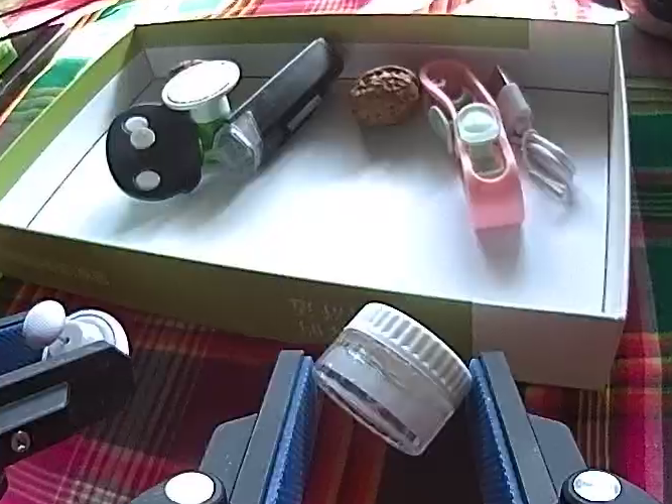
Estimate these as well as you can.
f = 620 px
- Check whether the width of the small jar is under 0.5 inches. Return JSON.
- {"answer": false}
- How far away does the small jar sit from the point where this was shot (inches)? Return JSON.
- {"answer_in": 4.2}
